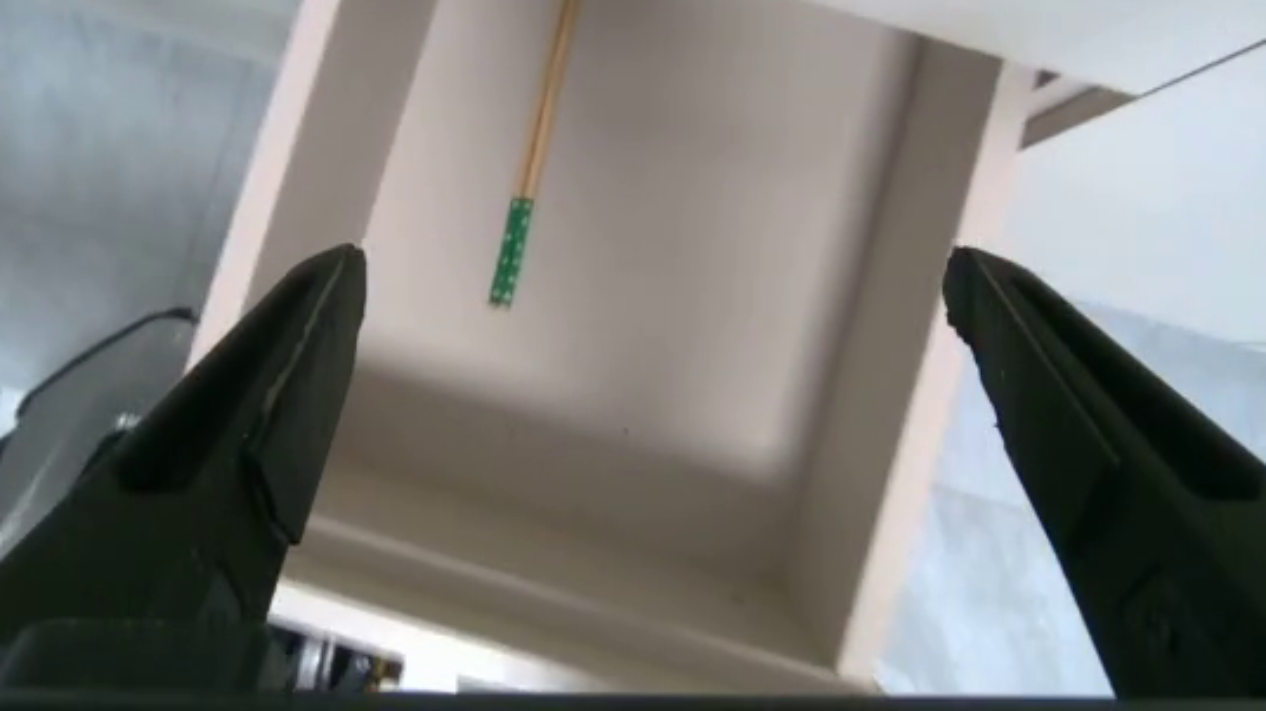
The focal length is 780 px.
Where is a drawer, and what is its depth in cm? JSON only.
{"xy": [624, 487], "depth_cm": 51.8}
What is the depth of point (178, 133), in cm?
88.1
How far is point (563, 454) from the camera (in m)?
0.519
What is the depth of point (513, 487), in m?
0.516
